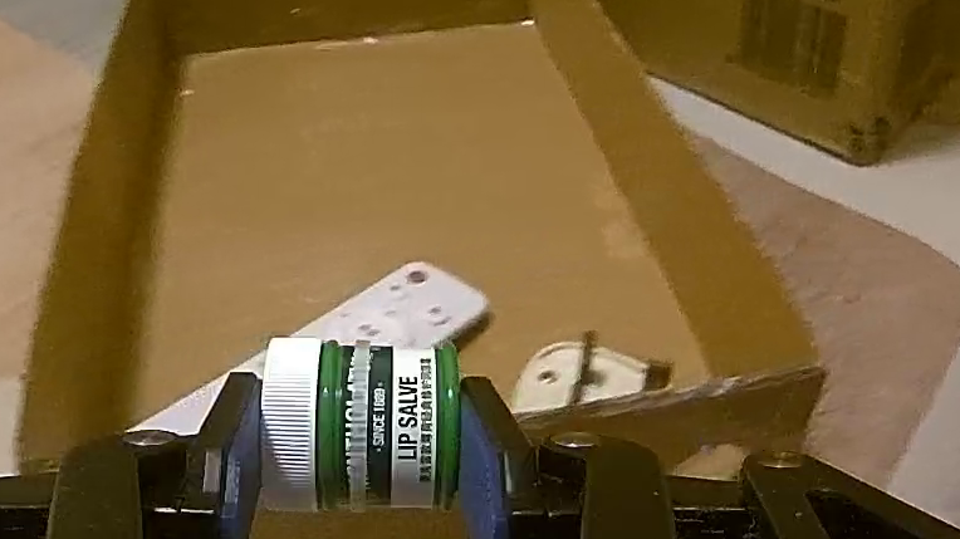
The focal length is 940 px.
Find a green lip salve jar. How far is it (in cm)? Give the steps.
Pixel: (357, 424)
Edges: (358, 507), (361, 345)
Size in the image = √((361 − 358)² + (507 − 345)²) = 162 px
Physical size ≈ 2.3 cm
Distance = focal length × physical size / size in the image = 940 × 2.3 / 162 = 13.3 cm
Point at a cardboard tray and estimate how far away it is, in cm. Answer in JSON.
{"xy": [314, 112], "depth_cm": 45.8}
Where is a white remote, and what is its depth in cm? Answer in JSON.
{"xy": [420, 304], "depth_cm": 32.8}
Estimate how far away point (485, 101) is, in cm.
45.5
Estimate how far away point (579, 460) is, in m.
0.093
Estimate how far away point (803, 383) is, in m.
0.220
